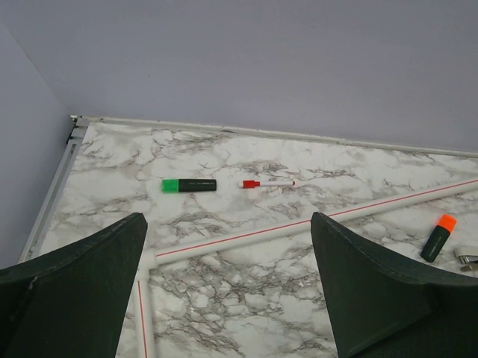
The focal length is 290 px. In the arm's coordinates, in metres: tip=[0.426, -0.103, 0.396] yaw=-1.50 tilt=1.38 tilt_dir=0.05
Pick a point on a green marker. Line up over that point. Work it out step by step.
Green marker: pixel (169, 186)
Going straight down, the gripper lands at: (219, 305)
Offset right in the image ≈ -0.102 m
Offset up in the image ≈ 0.211 m
Image right, in the arm's axes = (cos(yaw), sin(yaw)) = (cos(-1.50), sin(-1.50)) = (0.071, -0.997)
Image up, in the arm's axes = (-sin(yaw), cos(yaw)) = (0.997, 0.071)
Move = offset right · image right + offset up · image up = -0.102 · (0.071, -0.997) + 0.211 · (0.997, 0.071) = (0.203, 0.117) m
New position = tip + move = (0.426, -0.103) + (0.203, 0.117) = (0.629, 0.014) m
Length of the move = √(0.203² + 0.117²) = 0.234 m
Lined up already (within 0.02 m)? 0.234 ≥ 0.02, so no
